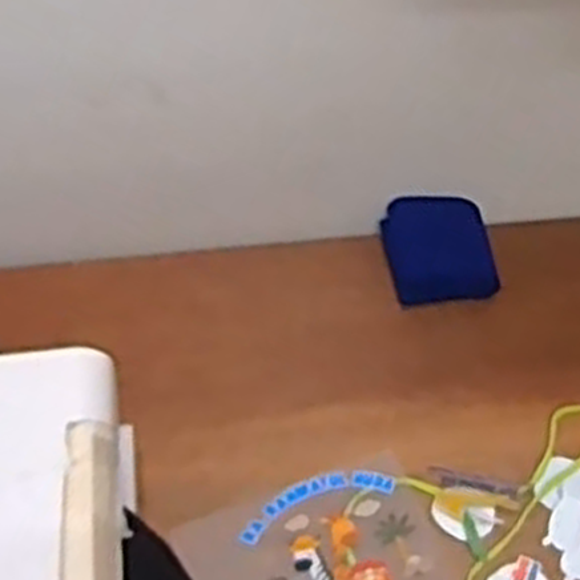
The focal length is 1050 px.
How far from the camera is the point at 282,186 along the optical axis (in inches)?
44.11

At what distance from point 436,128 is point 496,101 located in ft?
0.226

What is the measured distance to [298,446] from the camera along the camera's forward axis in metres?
0.981

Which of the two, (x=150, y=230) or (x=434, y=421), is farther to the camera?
(x=150, y=230)

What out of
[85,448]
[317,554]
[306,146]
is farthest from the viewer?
[306,146]

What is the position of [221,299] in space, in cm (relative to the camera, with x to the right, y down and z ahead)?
(-6.9, 1.0, 110.7)

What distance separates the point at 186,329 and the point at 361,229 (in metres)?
0.219

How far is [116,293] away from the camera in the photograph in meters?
1.121

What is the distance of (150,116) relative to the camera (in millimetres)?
1042

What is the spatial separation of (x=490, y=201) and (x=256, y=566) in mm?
475

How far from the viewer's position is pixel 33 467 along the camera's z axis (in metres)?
0.765

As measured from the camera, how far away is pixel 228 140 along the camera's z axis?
3.549 feet

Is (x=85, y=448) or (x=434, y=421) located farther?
(x=434, y=421)

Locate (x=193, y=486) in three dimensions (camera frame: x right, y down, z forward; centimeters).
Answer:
(-8.3, 17.3, 95.3)

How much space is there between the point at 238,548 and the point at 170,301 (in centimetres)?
29.9

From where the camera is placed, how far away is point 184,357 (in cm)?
105.7

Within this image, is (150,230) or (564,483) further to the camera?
(150,230)

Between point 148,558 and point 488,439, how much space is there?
353 millimetres

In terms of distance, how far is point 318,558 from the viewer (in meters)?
0.906

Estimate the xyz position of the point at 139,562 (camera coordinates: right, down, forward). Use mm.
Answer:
(-104, 191, 768)

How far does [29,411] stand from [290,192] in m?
0.429

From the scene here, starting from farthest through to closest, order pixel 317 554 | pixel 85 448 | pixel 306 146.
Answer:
pixel 306 146, pixel 317 554, pixel 85 448

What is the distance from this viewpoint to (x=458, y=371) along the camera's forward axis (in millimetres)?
1031
